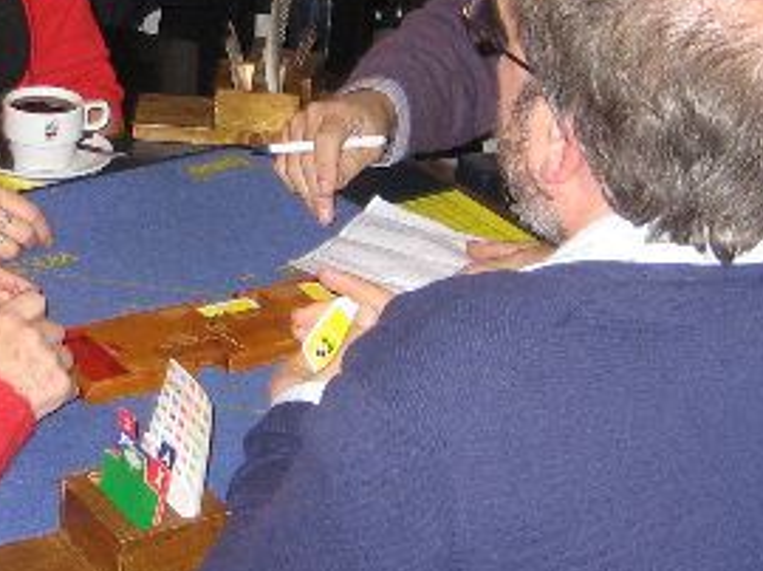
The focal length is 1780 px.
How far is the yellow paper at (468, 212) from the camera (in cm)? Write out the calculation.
Endpoints: (422, 195), (526, 240)
Physical size ≈ 11.7 cm
Apparent size = √((526 - 422)² + (240 - 195)²) = 113 px
Distance = focal length × physical size / apparent size = 1780 × 11.7 / 113 = 184.3 cm
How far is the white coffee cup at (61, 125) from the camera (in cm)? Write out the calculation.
Endpoints: (0, 119), (111, 119)
Physical size ≈ 11.8 cm
Apparent size = 111 - 0 = 111 px
Distance = focal length × physical size / apparent size = 1780 × 11.8 / 111 = 189.2 cm
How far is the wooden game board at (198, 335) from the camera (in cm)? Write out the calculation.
Endpoints: (71, 357), (328, 295)
Physical size ≈ 22.5 cm
Apparent size = √((328 - 71)² + (357 - 295)²) = 264 px
Distance = focal length × physical size / apparent size = 1780 × 22.5 / 264 = 151.7 cm
